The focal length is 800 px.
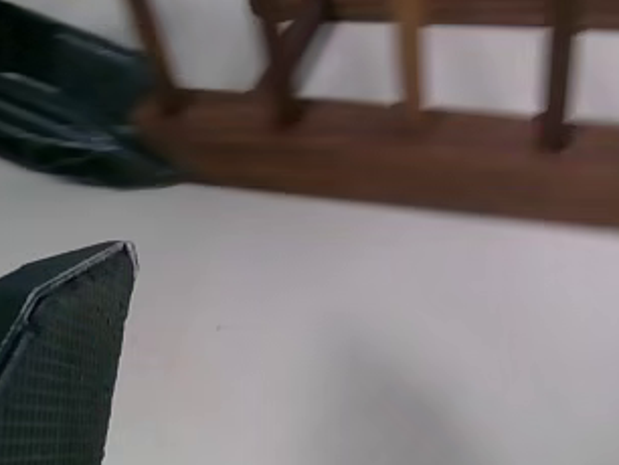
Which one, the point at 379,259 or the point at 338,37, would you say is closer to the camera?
the point at 379,259

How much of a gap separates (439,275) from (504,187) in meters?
0.029

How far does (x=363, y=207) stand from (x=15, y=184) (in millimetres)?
112

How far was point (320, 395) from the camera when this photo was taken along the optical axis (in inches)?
7.10

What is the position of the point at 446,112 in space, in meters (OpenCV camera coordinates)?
(0.038, -0.033, 0.220)

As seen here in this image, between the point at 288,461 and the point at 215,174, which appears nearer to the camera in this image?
the point at 288,461

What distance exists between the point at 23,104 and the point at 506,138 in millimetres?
140

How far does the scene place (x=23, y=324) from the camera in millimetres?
73

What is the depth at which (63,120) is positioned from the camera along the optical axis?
237 mm

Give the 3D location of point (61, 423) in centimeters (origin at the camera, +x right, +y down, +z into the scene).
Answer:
(-2.4, 1.8, 7.7)

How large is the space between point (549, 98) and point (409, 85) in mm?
36

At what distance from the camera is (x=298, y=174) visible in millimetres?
227

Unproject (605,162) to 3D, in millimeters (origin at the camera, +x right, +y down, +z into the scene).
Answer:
(74, -17, 195)

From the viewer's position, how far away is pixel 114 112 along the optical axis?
0.241 meters

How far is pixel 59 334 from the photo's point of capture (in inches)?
3.09

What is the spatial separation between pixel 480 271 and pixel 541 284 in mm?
15

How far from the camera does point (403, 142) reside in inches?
8.34

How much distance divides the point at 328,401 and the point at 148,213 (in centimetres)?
8.7

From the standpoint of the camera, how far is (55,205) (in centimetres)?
24.4

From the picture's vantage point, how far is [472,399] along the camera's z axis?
17.2cm
